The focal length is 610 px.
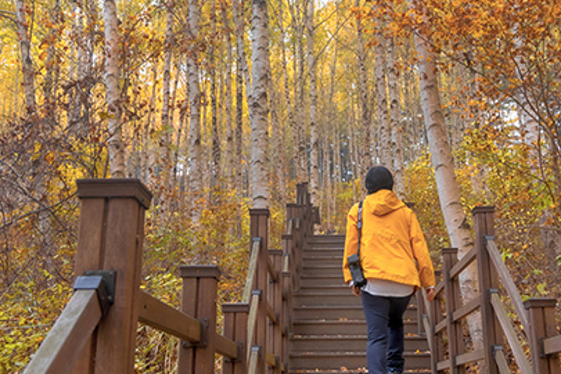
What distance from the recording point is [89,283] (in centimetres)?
158

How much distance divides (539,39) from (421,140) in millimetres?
23886

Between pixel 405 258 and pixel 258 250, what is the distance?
1.17m

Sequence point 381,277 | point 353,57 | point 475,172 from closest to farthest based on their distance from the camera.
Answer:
point 381,277 → point 475,172 → point 353,57

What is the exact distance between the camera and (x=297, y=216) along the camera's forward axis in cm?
987

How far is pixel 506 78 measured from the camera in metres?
6.70

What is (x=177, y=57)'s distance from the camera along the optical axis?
38.6 ft

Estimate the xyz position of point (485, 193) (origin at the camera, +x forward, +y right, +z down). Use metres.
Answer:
(10.87, 3.72, 0.10)

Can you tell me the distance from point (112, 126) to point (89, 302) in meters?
6.53

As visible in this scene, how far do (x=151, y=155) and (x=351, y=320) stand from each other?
65.9 feet

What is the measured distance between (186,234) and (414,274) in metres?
5.51

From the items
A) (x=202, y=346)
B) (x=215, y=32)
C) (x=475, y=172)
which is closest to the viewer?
(x=202, y=346)

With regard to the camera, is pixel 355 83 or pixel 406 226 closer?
pixel 406 226

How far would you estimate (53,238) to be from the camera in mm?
8196

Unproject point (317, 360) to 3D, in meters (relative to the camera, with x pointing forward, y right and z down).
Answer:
(6.18, 0.38, 1.70)

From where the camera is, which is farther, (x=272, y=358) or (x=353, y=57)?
(x=353, y=57)

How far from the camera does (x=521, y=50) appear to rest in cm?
608

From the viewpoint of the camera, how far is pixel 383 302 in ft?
14.9

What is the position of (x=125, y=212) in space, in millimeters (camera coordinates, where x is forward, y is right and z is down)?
(1629, -405, 64)

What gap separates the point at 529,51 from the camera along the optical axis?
6056mm

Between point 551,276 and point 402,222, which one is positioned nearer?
point 402,222

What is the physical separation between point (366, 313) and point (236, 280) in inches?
203

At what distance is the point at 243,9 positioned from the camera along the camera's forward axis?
1471 centimetres
